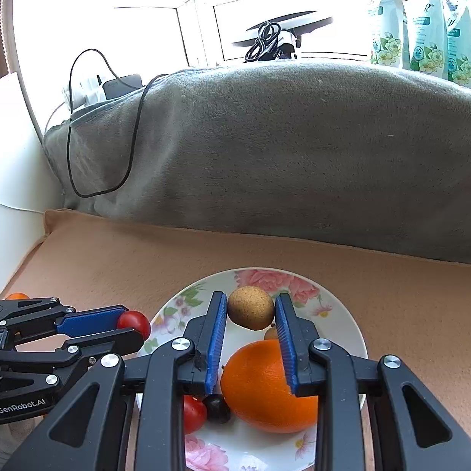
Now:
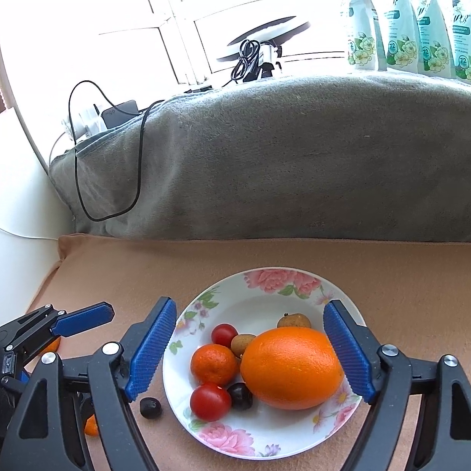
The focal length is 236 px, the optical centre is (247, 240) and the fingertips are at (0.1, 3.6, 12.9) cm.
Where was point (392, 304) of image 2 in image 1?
[392, 321]
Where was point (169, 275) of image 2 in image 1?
[154, 263]
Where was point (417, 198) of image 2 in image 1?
[432, 212]
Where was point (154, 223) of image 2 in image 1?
[143, 205]
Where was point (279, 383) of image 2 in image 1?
[263, 405]
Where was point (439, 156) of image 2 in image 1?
[461, 170]
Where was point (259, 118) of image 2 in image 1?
[273, 99]
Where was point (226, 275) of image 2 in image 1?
[214, 271]
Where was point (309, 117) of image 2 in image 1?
[330, 105]
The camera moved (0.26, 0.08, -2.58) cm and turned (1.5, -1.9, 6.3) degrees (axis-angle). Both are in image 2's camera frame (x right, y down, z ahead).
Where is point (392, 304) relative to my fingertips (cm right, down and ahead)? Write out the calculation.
Same point in image 1: (392, 321)
Lens distortion: too large to triangulate
Depth by eye ~ 19.2 cm
Right of the camera ~ 14.2 cm
Down from the camera ~ 6.3 cm
Offset = (right, down, depth) - fingertips = (14.2, 6.3, 19.2) - (0.1, 3.6, 12.9) = (14.1, 2.7, 6.3) cm
If I closed now, would that point be between the fingertips? no
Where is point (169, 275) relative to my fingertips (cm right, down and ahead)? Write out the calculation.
Same point in image 1: (154, 263)
Lens distortion: small
Corrected for the turn = (154, 263) rotated by (-1.5, 1.9, -6.3) degrees = (166, 278)
Parallax in x = 166 - 169 = -3 px, too small to triangulate
Depth by eye ~ 30.7 cm
Right of the camera ~ -10.7 cm
Down from the camera ~ 4.8 cm
Offset = (right, down, depth) - fingertips = (-10.7, 4.8, 30.7) - (0.1, 3.6, 12.9) = (-10.8, 1.2, 17.8) cm
If I closed now, would that point be between the fingertips? no
